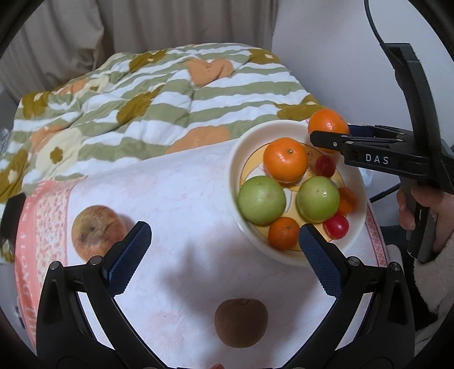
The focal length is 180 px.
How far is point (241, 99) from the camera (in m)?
0.598
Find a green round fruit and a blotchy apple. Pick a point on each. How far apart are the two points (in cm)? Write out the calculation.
Green round fruit: pixel (260, 200), depth ≈ 16.4 cm
Blotchy apple: pixel (98, 227), depth ≈ 13.5 cm
Gap in the image plane ≈ 16.3 cm
Depth gap = 16.4 − 13.5 = 2.9 cm
Distance = √(gap in the image plane² + depth gap²) = √(16.3² + 2.9²) = 16.6 cm
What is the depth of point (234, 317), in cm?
12.0
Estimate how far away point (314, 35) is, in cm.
59.1
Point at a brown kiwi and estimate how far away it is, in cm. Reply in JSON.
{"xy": [240, 319], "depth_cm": 11.7}
